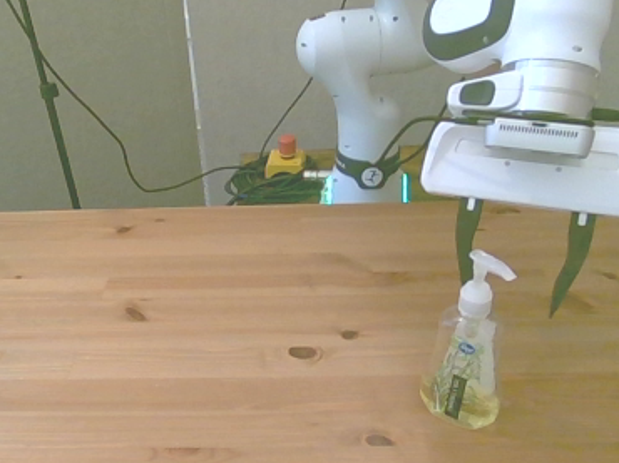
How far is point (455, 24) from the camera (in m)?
0.631
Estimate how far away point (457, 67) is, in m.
0.660
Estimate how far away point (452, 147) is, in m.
0.627
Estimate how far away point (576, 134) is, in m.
0.588
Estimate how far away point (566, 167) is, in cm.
59.1
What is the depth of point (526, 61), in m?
0.592
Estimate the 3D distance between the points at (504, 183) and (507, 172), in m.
0.010
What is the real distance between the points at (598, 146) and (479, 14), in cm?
16.2
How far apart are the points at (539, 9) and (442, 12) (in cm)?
9.8
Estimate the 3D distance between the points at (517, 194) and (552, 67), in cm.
11.4
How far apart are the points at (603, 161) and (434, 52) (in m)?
0.194
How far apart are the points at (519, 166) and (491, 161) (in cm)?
2.5
